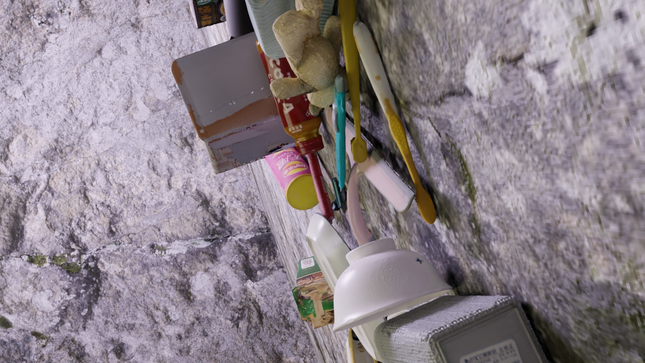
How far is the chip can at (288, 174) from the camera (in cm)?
90.8
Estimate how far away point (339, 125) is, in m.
0.47
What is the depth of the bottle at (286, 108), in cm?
66.7
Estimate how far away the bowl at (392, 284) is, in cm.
44.1
